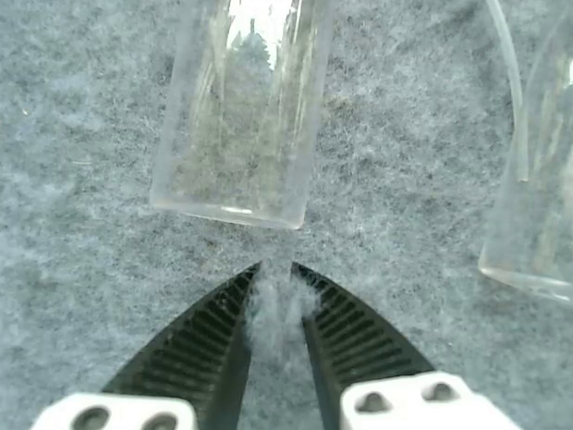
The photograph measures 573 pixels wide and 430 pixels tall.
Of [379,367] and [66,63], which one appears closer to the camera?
[379,367]

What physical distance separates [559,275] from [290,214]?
0.087 m

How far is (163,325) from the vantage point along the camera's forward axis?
0.134 metres

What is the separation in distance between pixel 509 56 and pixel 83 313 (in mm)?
160

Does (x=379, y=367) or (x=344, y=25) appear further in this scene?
(x=344, y=25)

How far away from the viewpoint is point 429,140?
0.134 m

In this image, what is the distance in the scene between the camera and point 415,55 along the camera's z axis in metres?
0.136

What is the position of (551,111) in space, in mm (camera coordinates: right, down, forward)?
(85, -33, 134)

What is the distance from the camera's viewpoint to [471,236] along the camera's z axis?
13.3 cm

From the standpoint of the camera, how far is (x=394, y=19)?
0.447 feet

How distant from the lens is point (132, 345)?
0.438ft

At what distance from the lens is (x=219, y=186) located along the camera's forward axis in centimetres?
13.5

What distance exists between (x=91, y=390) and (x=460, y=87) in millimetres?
152

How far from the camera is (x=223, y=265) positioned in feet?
0.440

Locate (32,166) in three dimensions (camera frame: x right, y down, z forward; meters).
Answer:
(-0.083, -0.016, 0.137)

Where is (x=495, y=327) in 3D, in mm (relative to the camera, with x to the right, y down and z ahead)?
(66, 35, 131)

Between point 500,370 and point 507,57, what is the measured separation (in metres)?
0.099

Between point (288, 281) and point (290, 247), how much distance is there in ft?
0.036

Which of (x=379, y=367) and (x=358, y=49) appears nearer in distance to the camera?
(x=379, y=367)

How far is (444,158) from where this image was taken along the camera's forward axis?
0.134 meters

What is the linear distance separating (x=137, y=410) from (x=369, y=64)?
0.117 metres
